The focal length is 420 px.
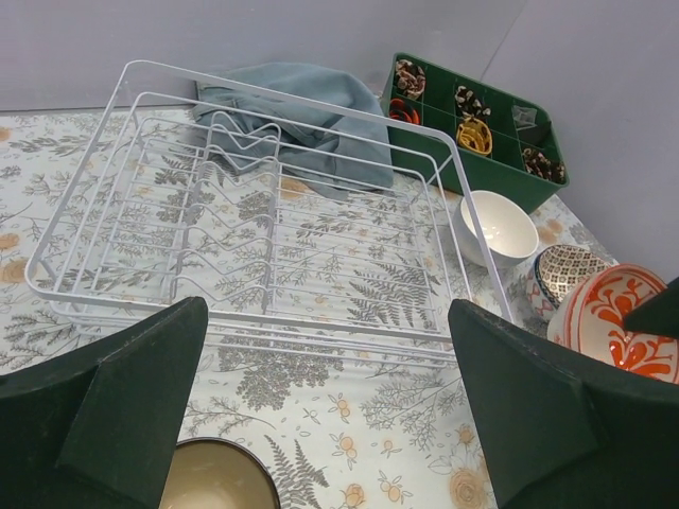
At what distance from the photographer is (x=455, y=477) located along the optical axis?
0.40 m

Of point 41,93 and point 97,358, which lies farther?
point 41,93

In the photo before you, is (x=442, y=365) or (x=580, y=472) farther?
(x=442, y=365)

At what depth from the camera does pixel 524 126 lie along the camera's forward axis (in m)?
0.74

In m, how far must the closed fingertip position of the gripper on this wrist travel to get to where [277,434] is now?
0.28

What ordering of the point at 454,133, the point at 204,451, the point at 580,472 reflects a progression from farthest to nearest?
the point at 454,133, the point at 204,451, the point at 580,472

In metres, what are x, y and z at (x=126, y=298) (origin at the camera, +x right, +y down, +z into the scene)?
(-0.204, 0.040, 0.414)

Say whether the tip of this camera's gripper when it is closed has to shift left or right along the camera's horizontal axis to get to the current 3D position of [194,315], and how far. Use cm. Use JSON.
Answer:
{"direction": "left", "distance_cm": 4.4}

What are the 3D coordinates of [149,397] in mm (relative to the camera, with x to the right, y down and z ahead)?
(-46, 35, 103)

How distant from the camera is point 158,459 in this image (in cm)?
11.0

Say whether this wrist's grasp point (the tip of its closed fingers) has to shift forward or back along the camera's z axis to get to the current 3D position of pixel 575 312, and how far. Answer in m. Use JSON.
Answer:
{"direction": "forward", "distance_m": 0.151}

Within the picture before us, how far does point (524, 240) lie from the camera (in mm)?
570

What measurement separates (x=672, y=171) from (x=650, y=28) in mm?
221

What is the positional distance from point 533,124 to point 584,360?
30.45 inches

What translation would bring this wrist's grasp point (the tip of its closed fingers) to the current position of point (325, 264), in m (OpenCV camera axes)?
(-0.006, -0.010, 0.363)

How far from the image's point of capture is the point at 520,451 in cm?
9.6

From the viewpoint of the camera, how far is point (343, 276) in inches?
20.03

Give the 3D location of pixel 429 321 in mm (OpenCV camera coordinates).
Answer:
(119, 77, 506)

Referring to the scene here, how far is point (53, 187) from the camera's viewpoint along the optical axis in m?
0.47

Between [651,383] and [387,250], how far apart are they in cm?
48.0

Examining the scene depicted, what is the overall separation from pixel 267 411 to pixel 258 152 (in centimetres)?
33.2

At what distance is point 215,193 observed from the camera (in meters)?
0.53

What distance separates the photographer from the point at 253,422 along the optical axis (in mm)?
380

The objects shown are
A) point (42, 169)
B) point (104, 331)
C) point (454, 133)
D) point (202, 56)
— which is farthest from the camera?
point (454, 133)

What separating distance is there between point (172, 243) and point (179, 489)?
0.25 m

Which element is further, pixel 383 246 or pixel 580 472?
pixel 383 246

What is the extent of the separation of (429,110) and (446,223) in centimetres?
19.8
